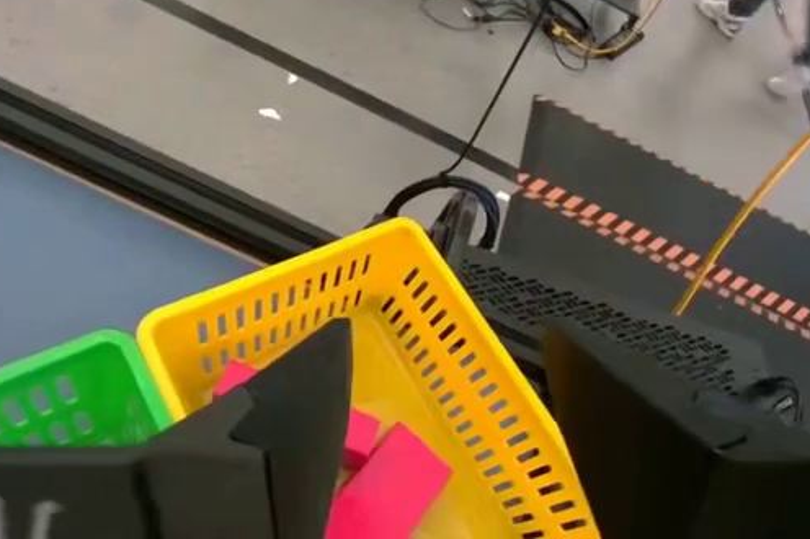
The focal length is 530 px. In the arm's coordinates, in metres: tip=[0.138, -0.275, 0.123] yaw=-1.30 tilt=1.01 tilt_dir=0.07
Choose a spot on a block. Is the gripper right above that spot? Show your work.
Block: pixel (382, 503)
Spot straight below the gripper: (324, 473)
Offset right in the picture ≈ 0.019 m
Offset up in the picture ≈ -0.013 m
Picture right, in the arm's axes = (cos(yaw), sin(yaw)) = (cos(-1.30), sin(-1.30)) = (0.267, -0.964)
Picture up, in the arm's axes = (-sin(yaw), cos(yaw)) = (0.964, 0.267)
Move = offset right · picture right + offset up · picture up = 0.019 · (0.267, -0.964) + (-0.013) · (0.964, 0.267) = (-0.007, -0.022) m
Goal = tip + move = (0.138, -0.275) + (-0.007, -0.022) = (0.131, -0.297) m
Length of the move = √((-0.007)² + (-0.022)²) = 0.023 m
Lined up (within 0.02 m)? 0.023 ≥ 0.02, so no
